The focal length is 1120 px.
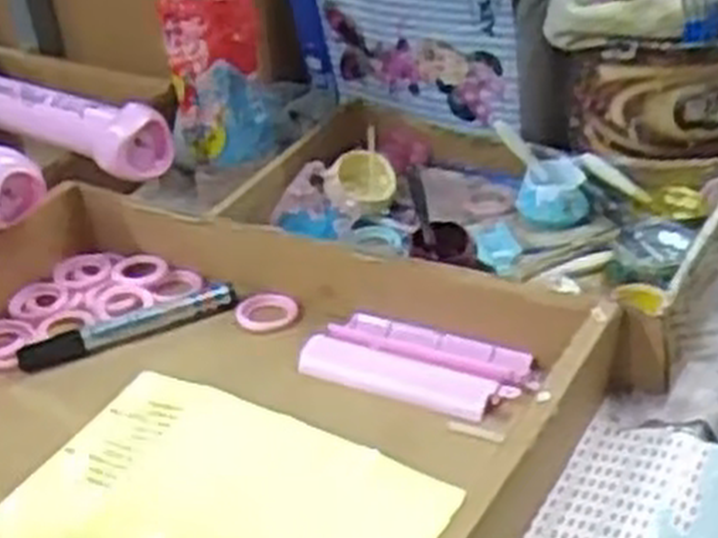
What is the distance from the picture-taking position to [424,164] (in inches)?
32.47

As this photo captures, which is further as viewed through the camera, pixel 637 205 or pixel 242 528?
pixel 637 205

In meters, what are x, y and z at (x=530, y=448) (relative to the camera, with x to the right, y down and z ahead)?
(0.075, 0.079, 0.490)

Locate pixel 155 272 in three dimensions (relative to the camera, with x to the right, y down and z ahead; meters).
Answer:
(-0.131, 0.002, 0.712)

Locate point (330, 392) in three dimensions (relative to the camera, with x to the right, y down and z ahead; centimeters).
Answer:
(-1.6, 6.8, 61.1)

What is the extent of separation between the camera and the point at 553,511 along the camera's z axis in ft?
1.739

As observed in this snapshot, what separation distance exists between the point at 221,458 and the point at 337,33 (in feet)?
1.187

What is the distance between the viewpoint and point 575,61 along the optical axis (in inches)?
29.62

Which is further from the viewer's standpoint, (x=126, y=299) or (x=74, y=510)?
(x=126, y=299)

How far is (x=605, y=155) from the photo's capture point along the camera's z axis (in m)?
0.750

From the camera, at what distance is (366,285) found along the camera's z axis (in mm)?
657

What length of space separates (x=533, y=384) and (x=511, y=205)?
0.669 feet

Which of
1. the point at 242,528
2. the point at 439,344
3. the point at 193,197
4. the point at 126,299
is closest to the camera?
the point at 242,528

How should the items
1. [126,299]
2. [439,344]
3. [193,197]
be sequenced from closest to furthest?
[439,344]
[126,299]
[193,197]

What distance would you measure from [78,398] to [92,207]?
0.161 metres

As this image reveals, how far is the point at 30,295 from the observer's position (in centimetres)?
69.9

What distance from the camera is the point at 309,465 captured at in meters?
0.550

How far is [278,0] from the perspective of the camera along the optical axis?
2.632ft

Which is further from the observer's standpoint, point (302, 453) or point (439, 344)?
point (439, 344)

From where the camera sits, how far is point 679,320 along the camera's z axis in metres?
0.586

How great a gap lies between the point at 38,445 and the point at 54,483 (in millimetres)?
52

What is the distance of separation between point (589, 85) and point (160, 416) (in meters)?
0.368

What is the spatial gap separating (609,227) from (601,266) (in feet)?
0.123
